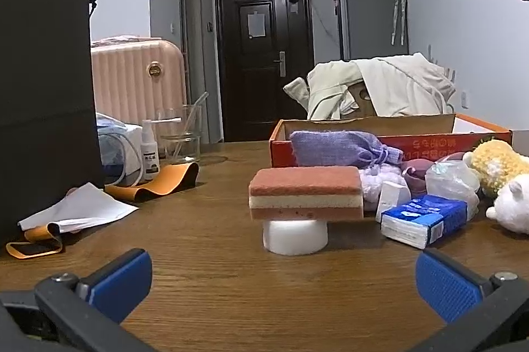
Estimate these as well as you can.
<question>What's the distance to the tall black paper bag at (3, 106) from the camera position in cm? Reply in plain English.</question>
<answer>Estimated at 37.7 cm.</answer>
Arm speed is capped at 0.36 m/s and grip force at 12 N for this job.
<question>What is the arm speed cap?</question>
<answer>0.36 m/s</answer>
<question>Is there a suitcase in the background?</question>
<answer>Yes, a pink one.</answer>
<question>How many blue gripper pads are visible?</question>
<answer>Two</answer>
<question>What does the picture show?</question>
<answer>A robot gripper faces a wooden table with a layered sponge-like block on a white round object, with pouches, a tissue pack, plush toys and a red box behind it.</answer>
